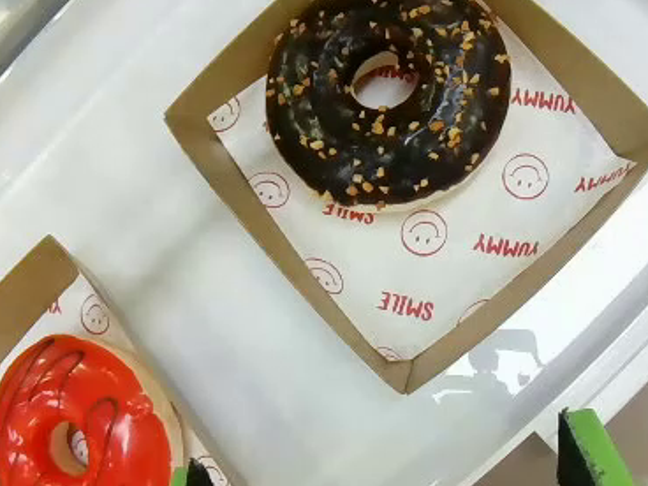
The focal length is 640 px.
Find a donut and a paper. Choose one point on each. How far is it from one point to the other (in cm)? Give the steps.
Donut: pixel (360, 154), depth ≈ 21.8 cm
Paper: pixel (81, 316), depth ≈ 26.3 cm
Difference across the image ≈ 13.2 cm
Depth difference = 26.3 − 21.8 = 4.5 cm
Distance = √(difference across the image² + depth difference²) = √(13.2² + 4.5²) = 13.9 cm
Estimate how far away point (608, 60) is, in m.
0.233
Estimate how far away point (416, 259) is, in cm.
24.1
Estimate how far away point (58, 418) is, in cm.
23.8
